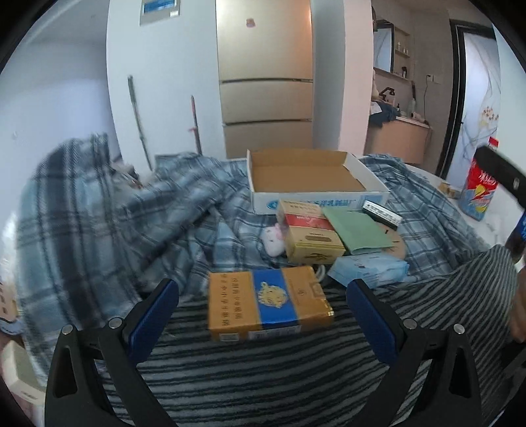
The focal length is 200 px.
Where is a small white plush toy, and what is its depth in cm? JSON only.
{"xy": [273, 238], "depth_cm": 24.0}
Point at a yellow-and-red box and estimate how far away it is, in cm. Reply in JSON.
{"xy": [309, 235], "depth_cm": 19.8}
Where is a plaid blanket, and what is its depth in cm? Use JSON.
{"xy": [108, 213], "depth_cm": 11.2}
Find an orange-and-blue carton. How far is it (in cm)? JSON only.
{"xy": [268, 302], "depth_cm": 13.4}
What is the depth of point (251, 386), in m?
0.098
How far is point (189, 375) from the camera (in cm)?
9.9
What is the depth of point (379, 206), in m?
0.265
